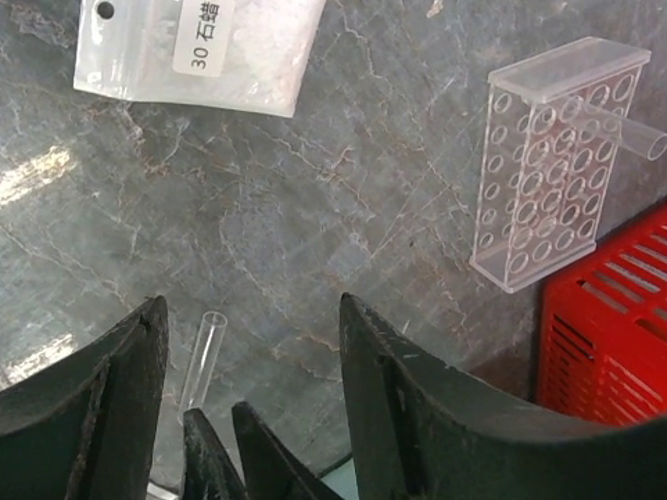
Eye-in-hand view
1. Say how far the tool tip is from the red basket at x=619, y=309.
0.339 meters
